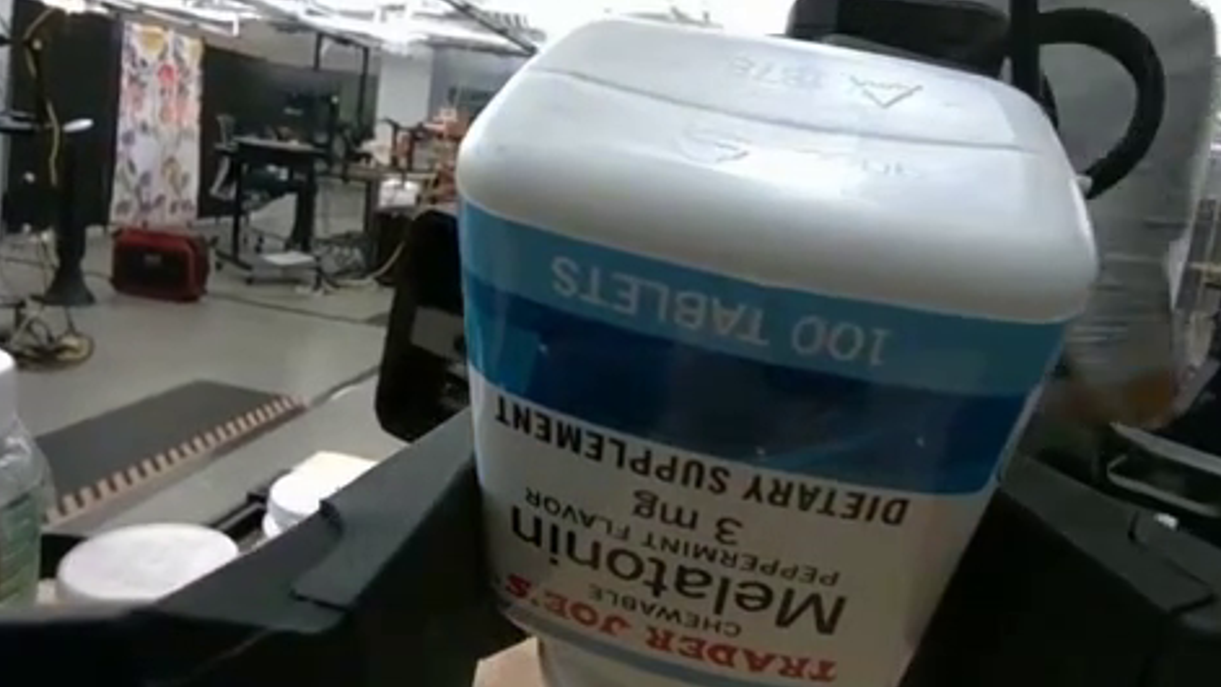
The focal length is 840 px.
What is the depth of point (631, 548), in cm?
7.7
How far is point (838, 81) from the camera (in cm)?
7.6
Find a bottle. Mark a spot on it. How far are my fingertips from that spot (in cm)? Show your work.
Where the fingertips would meet: pixel (713, 446), depth ≈ 11.0 cm
Bottle: pixel (766, 369), depth ≈ 6.6 cm
Forward = object depth - fingertip depth = 6.6 - 11.0 = -4.4 cm
Right of the fingertips ≈ 0.0 cm
Down from the fingertips ≈ -1.4 cm
Straight-line distance = sqrt(forward^2 + right^2 + down^2) = sqrt((-4.4)^2 + 0.0^2 + (-1.4)^2) = 4.6 cm
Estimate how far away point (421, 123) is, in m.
5.248
